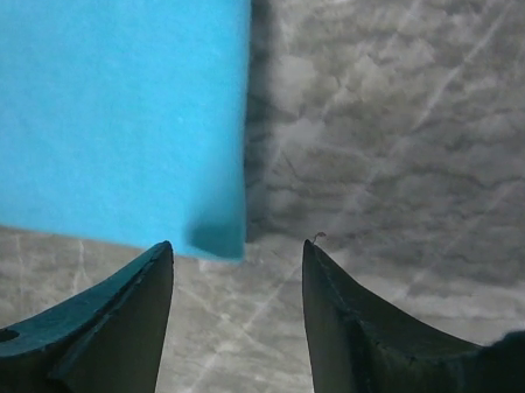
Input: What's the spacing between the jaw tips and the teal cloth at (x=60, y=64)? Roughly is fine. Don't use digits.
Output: eighty millimetres
